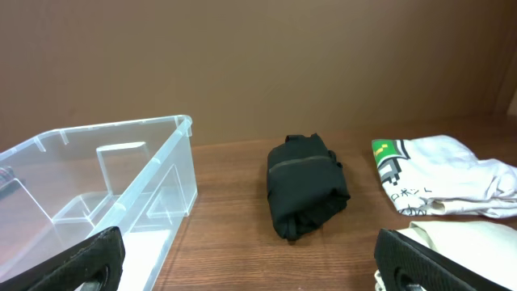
Estimate the cloth at x=308, y=193's real width, not how big it looks in the image.
A: 86.0 cm B: 21.1 cm C: 10.5 cm D: 42.6 cm
Answer: C
Seen from the camera, which is farther off, the cloth at x=308, y=193 or the container?
A: the cloth B: the container
Answer: B
What's the distance to the smooth white garment at x=478, y=242 from the camera position?
A: 22.5 cm B: 11.7 cm C: 43.4 cm D: 83.8 cm
Answer: A
